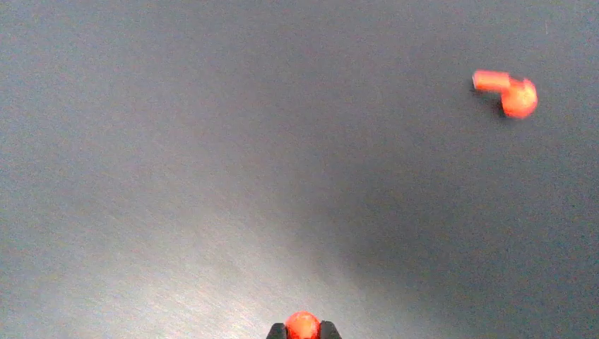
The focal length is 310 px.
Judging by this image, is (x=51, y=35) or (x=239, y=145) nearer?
(x=239, y=145)

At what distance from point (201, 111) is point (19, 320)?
15.6 centimetres

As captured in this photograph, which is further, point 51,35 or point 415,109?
point 51,35

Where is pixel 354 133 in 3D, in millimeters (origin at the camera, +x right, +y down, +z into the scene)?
(33, -21, 175)

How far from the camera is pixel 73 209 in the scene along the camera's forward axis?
0.179m

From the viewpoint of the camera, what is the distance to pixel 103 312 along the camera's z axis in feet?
0.554

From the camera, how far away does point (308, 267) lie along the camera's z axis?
0.542 feet

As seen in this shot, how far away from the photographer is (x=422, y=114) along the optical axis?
174 mm

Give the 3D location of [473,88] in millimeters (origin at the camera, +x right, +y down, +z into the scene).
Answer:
(102, -47, 175)

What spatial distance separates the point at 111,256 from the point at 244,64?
0.136 metres

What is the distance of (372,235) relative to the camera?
6.52 inches

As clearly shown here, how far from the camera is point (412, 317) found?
0.158 meters

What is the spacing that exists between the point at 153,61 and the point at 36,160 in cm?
9.4

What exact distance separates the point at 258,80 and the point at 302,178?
0.065m

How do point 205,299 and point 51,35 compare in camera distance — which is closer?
point 205,299

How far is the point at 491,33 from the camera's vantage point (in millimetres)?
179

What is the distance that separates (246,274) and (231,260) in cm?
1.2

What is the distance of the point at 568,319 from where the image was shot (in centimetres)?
15.3

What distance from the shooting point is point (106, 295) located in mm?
170

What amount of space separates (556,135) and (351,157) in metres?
0.114

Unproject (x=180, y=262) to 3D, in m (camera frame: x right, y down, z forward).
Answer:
(-0.065, 0.051, 0.170)
